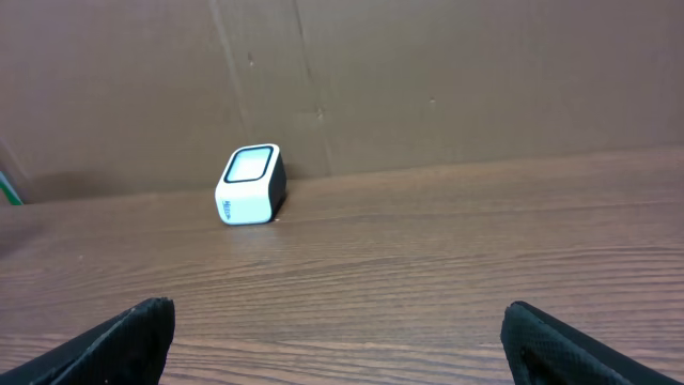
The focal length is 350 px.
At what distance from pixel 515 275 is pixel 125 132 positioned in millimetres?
753

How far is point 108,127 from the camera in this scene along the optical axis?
0.721 metres

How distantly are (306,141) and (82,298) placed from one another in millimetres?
408

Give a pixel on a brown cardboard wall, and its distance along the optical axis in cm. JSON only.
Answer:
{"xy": [428, 75], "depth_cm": 55.1}

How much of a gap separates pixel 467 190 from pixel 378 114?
19.5cm

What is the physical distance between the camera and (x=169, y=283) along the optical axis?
1.441ft

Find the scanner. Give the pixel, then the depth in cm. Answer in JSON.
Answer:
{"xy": [251, 185], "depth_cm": 52.5}

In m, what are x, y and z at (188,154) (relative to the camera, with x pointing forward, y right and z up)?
(0.708, -0.308, 0.075)

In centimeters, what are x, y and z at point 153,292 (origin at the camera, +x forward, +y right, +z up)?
(42.9, -23.1, -12.6)

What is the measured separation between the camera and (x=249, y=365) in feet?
1.006

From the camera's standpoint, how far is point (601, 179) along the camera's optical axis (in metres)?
0.474

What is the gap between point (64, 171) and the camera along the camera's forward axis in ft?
2.625

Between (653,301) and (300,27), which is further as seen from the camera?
(300,27)

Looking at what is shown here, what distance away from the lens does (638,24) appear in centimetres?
46.8

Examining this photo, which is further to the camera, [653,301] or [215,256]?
[215,256]

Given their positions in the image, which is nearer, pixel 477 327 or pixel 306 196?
pixel 477 327

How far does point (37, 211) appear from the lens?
2.581 ft

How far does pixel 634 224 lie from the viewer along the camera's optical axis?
38.1cm

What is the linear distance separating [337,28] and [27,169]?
81.8 cm
